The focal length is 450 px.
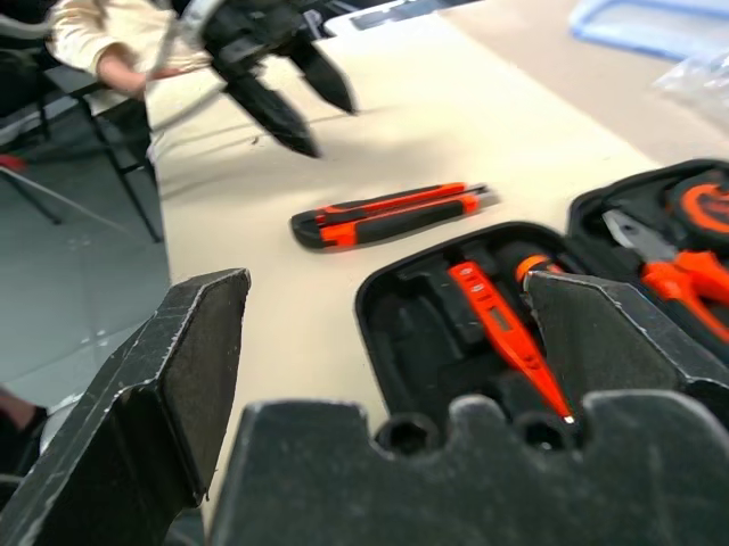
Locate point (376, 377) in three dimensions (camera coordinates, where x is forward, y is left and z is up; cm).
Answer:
(22.8, -0.9, -5.3)

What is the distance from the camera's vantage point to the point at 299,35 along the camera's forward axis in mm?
314

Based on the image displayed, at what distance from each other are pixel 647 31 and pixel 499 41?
0.494 ft

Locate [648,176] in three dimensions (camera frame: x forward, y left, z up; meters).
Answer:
(0.298, -0.192, 0.063)

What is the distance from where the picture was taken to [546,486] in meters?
0.042

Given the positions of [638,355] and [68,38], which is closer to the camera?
[638,355]

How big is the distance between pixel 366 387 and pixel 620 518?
21.4cm

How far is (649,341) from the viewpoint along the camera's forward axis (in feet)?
0.207

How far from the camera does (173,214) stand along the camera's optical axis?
0.365 meters

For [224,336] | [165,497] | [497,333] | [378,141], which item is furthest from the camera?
[378,141]

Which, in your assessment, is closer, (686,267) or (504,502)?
(504,502)

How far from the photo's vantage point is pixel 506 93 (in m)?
0.444

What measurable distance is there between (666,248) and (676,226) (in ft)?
0.078

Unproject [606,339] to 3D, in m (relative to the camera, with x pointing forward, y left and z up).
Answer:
(0.072, -0.040, -0.011)

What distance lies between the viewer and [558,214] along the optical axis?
0.321 metres

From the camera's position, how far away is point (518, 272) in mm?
270

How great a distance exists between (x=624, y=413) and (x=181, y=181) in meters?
0.402

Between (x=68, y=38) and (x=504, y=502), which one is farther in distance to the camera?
(x=68, y=38)

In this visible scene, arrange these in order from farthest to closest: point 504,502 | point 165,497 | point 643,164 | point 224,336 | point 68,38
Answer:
point 68,38 > point 643,164 > point 224,336 > point 165,497 > point 504,502

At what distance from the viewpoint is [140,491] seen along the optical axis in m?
0.060

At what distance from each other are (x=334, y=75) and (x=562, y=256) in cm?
20.8

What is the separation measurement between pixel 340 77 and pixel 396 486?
342 mm

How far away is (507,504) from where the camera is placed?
0.133 feet
